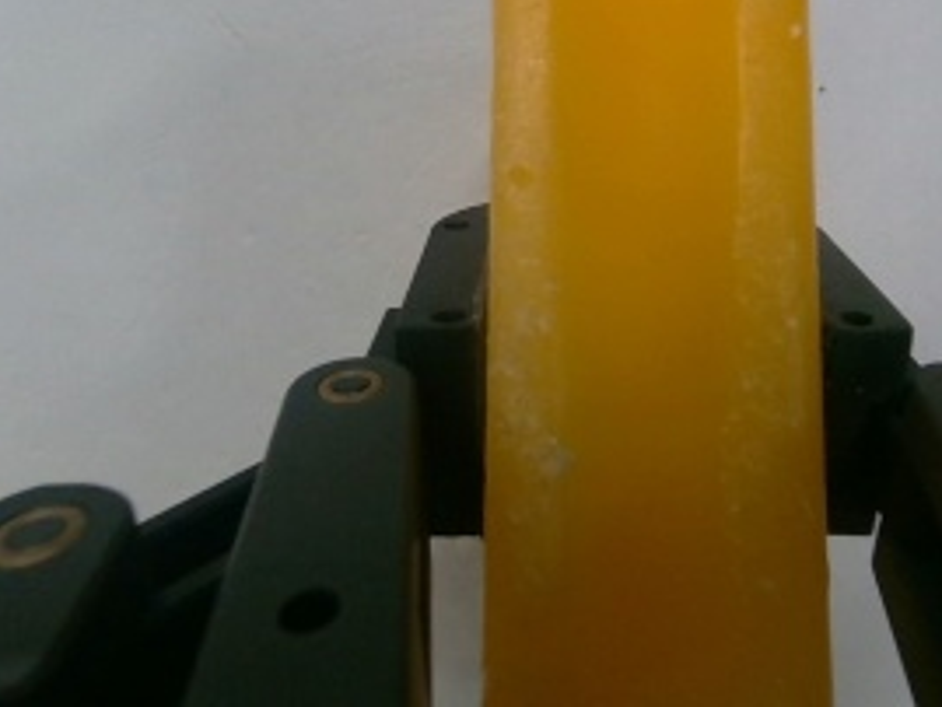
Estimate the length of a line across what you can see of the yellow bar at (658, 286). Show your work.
Physical size ~ 3.1 cm
Edges: (492, 286), (814, 286)
Size in pixels = 814 - 492 = 322 px
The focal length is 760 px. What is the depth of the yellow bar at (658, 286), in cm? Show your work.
Depth = focal length * physical size / size in pixels = 760 * 3.1 / 322 = 7.3 cm
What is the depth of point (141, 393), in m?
0.128
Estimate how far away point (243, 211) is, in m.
0.133
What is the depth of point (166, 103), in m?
0.135
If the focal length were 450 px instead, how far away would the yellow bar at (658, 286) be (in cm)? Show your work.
Depth = focal length * physical size / size in pixels = 450 * 3.1 / 322 = 4.3 cm
